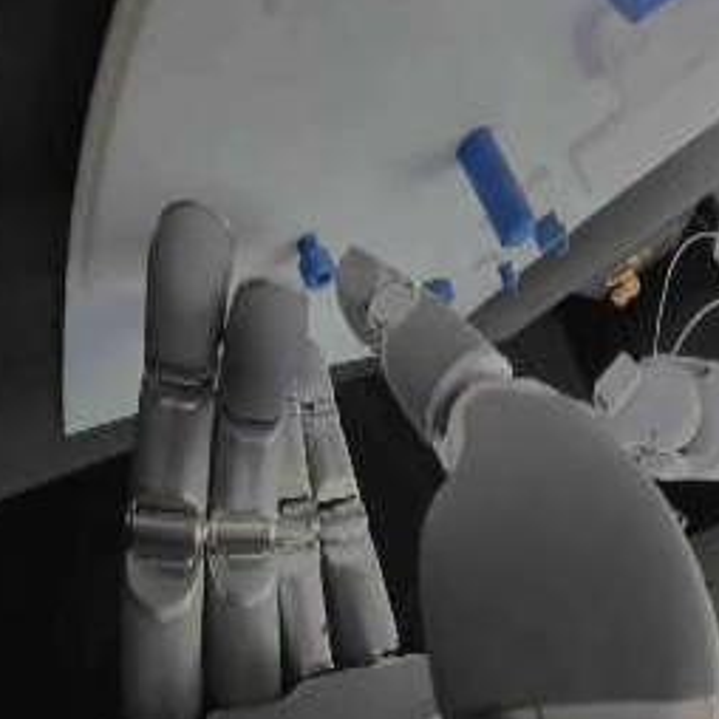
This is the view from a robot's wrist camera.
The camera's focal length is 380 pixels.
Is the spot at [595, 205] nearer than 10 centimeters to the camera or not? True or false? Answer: false
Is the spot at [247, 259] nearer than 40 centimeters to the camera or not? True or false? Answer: true
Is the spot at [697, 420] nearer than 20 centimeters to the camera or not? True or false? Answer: false
